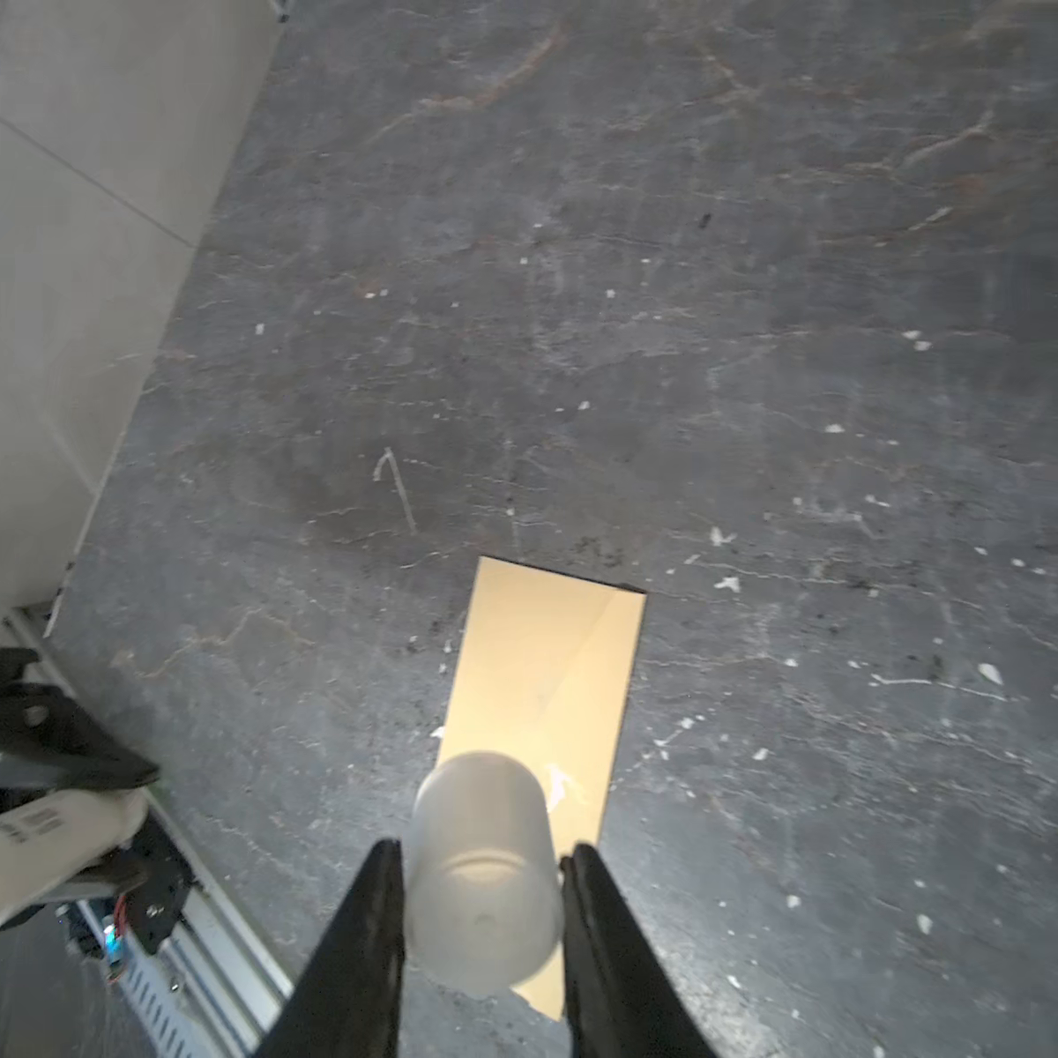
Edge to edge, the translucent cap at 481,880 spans 2.3 cm.
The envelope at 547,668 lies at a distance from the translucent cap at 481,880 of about 27.2 cm.
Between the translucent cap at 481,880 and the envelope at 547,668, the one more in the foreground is the translucent cap.
